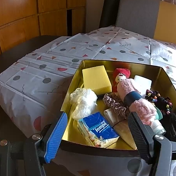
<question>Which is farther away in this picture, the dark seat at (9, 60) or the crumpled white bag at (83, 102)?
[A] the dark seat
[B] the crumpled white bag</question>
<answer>[A] the dark seat</answer>
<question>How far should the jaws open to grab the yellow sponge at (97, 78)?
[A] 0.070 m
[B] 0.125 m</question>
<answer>[A] 0.070 m</answer>
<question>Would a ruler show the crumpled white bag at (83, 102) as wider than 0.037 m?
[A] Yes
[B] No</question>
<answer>[A] Yes</answer>
